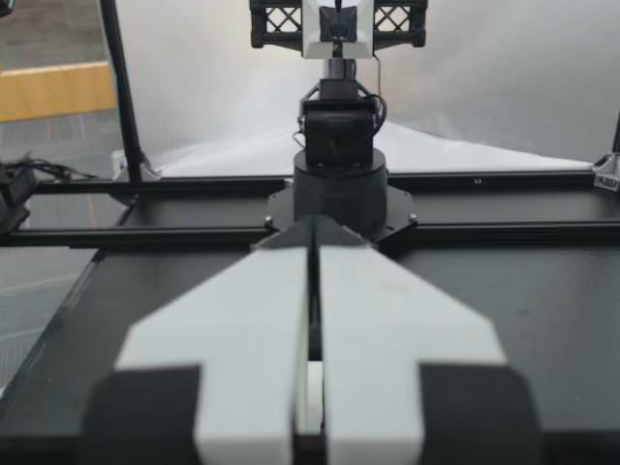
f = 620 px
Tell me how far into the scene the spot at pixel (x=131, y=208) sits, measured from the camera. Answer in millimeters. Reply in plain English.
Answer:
The spot at pixel (x=131, y=208) appears at a camera distance of 907 mm.
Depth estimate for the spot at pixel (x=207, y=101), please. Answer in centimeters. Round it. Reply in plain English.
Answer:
The spot at pixel (x=207, y=101) appears at a camera distance of 108 cm.
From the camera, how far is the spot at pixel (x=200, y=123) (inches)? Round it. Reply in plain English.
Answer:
Seen from the camera, the spot at pixel (x=200, y=123) lies at a depth of 43 in.
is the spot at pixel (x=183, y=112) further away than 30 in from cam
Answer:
Yes.
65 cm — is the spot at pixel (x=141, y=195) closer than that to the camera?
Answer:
No.
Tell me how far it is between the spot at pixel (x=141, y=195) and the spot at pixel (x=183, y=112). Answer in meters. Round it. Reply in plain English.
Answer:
Measured in 3D, the distance from the spot at pixel (x=141, y=195) to the spot at pixel (x=183, y=112) is 0.20 m.
